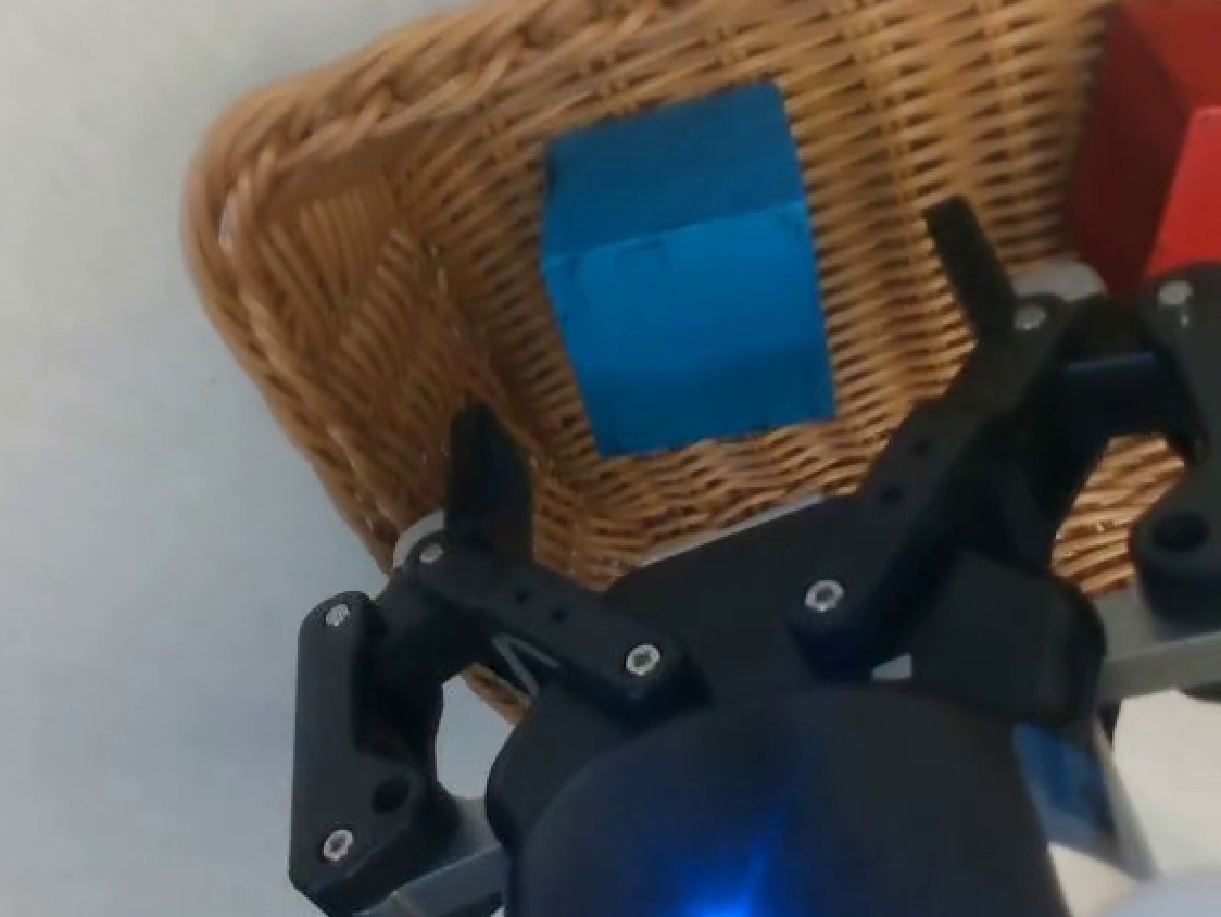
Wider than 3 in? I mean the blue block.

No.

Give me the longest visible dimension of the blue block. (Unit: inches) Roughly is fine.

3

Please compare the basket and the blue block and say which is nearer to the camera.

blue block

